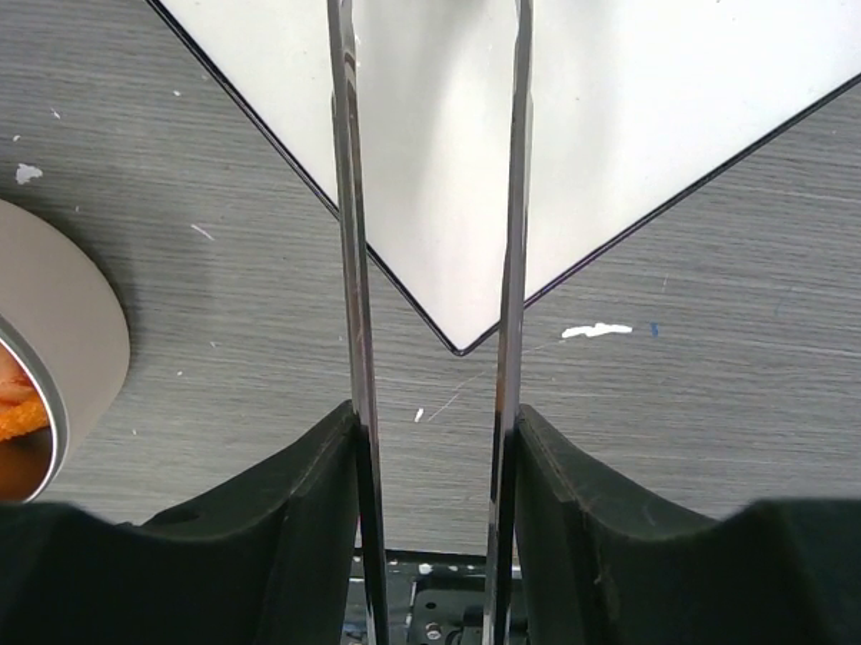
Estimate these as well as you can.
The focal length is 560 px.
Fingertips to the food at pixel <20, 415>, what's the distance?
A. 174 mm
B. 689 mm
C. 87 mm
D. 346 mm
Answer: A.
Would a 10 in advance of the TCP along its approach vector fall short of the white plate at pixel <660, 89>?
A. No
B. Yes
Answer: A.
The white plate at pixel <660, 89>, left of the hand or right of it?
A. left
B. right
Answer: B.
